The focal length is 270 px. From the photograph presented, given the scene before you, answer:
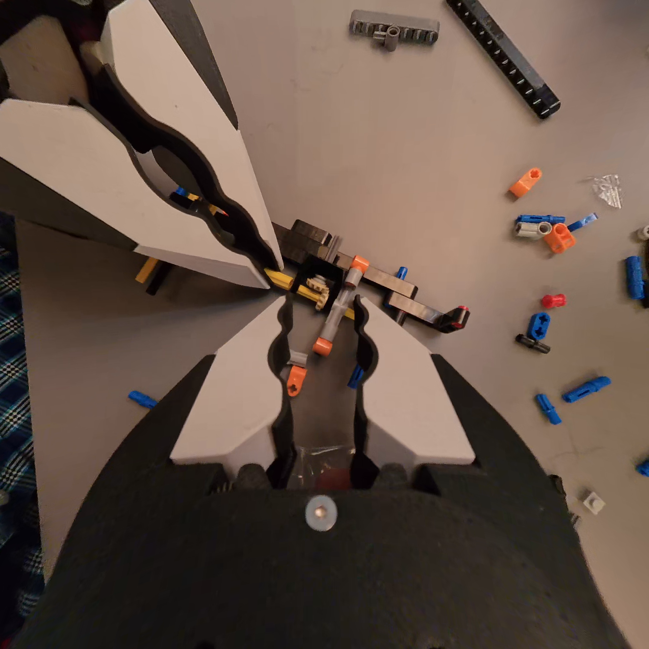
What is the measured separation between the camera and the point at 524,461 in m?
0.062

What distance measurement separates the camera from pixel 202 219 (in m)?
0.108

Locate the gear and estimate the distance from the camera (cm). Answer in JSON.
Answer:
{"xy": [319, 288], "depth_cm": 14.5}

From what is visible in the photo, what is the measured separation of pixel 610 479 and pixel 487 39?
0.864ft

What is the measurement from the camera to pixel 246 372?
8.5 cm

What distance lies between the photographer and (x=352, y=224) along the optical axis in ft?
0.530

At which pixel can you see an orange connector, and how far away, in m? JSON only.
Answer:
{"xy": [296, 381], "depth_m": 0.145}

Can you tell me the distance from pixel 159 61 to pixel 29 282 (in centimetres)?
15.3

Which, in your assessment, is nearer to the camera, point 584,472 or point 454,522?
point 454,522

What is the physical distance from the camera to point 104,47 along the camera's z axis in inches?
3.30

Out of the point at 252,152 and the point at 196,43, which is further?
the point at 252,152

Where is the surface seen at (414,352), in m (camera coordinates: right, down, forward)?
(0.031, 0.010, 0.094)

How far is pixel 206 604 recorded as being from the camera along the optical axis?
39 millimetres

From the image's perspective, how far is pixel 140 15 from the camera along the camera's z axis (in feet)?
0.270

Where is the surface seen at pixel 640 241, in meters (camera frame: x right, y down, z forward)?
(0.182, -0.047, 0.156)

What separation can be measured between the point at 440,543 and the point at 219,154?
13.6 centimetres

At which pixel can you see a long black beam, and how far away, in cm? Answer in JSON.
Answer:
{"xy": [502, 56], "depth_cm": 16.5}

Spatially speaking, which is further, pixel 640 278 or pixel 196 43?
pixel 640 278

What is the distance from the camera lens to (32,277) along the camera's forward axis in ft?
0.526

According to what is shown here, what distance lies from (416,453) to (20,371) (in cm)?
24.2

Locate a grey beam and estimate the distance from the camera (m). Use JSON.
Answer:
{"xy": [393, 26], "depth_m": 0.166}
